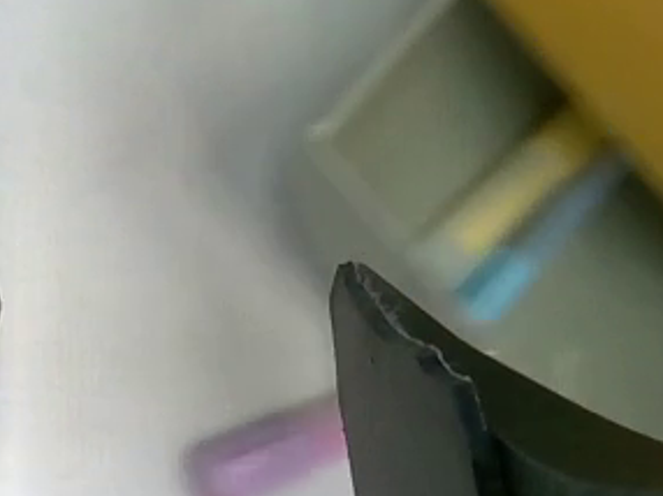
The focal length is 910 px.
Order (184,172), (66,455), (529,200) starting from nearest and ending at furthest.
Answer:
(66,455)
(184,172)
(529,200)

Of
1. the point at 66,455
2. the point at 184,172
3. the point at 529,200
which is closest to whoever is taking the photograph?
the point at 66,455

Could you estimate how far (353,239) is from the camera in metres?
0.329

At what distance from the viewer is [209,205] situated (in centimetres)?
35.1

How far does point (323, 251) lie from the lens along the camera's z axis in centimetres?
36.8

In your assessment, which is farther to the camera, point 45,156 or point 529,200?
point 529,200

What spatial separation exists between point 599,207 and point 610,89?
7.6 centimetres

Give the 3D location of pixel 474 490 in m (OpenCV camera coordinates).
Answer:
(0.012, 0.021, 0.082)

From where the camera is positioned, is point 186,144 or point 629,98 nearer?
point 629,98

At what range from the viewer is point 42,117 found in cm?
32.2

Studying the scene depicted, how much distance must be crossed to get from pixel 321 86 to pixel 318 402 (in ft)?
0.422

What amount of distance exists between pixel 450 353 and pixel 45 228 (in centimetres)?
24.1

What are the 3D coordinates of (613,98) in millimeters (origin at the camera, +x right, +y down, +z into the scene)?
(96, -52, 328)

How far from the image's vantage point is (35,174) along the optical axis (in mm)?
319

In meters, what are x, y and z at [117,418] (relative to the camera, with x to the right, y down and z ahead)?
(-0.078, 0.062, 0.326)

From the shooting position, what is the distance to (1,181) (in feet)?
1.025

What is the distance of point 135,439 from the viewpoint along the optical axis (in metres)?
0.328

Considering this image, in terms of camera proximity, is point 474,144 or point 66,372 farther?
point 474,144

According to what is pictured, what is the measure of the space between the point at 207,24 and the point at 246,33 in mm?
17

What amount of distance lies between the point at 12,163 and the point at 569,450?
274mm

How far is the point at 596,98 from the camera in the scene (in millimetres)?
332

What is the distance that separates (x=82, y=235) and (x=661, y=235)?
0.792 ft

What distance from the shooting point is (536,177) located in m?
0.386
